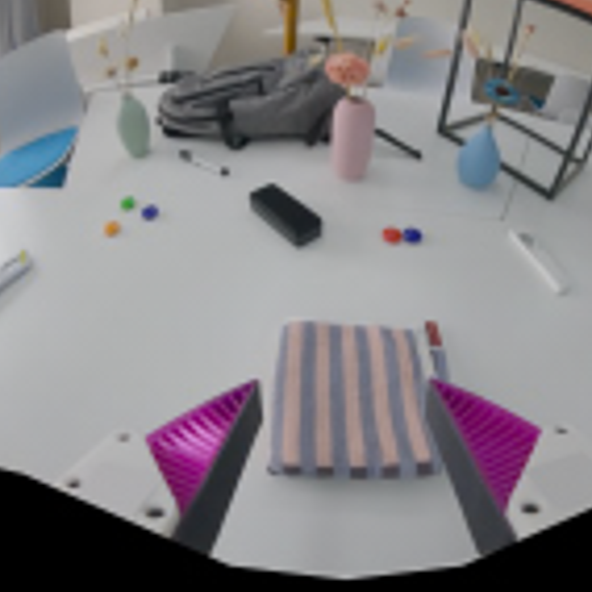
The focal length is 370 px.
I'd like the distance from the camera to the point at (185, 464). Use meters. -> 0.104 m
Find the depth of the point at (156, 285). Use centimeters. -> 49.1 cm
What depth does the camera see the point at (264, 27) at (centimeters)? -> 219.7 cm
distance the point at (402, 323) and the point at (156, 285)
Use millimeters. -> 337 mm
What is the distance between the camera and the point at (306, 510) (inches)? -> 12.1 in
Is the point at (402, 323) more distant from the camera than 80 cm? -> no
